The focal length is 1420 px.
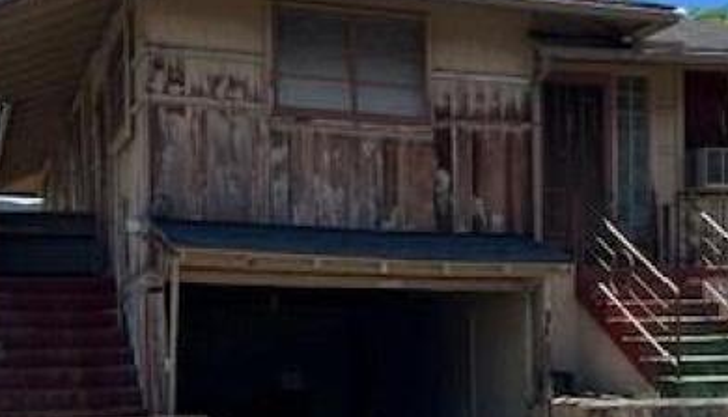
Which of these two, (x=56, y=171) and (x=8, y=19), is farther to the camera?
(x=56, y=171)

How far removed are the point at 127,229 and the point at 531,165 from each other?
13.9 feet

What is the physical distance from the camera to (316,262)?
1316cm

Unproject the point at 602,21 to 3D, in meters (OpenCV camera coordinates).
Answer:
(2.55, -2.00, 15.08)

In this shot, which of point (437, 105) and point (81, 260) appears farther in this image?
point (81, 260)

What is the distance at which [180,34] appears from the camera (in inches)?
537

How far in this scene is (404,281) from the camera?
1377 centimetres

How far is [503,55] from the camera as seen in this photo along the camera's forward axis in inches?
586

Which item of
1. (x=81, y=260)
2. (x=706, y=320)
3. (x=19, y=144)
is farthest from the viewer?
(x=19, y=144)

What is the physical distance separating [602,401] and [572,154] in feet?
13.8

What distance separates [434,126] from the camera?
14496 mm

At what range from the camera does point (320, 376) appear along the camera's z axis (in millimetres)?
19258

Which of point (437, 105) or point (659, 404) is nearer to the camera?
point (659, 404)

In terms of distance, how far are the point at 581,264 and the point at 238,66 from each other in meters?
4.56

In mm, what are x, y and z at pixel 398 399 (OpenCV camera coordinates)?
(434, 2389, 17765)

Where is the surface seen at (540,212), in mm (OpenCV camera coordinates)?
(1885, 40, 15057)

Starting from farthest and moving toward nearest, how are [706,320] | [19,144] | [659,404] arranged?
[19,144]
[706,320]
[659,404]

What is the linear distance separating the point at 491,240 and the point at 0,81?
22.6 ft

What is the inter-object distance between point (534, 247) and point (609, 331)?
3.69ft

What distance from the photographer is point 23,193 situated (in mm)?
29047

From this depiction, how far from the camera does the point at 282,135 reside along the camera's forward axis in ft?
45.7

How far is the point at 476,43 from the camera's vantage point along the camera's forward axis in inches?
581

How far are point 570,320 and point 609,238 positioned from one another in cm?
182
